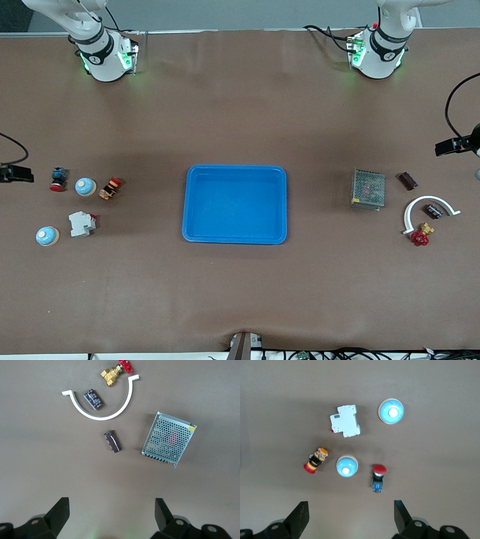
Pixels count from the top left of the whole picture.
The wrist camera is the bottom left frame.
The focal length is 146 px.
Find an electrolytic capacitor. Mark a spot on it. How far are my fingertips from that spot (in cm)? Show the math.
Where the fingertips would meet: pixel (111, 505), depth: about 16.4 cm
Electrolytic capacitor: pixel (112, 441), depth: about 40.9 cm
Ahead = object depth - fingertip depth = 40.9 - 16.4 = 24.5 cm
Right of the fingertips: about -1.4 cm
Down from the fingertips: about -8.8 cm
Straight-line distance = sqrt(ahead^2 + right^2 + down^2) = sqrt(24.5^2 + (-1.4)^2 + (-8.8)^2) = 26.1 cm
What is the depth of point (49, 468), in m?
0.475
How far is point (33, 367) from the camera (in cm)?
37.1
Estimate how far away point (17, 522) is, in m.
0.569
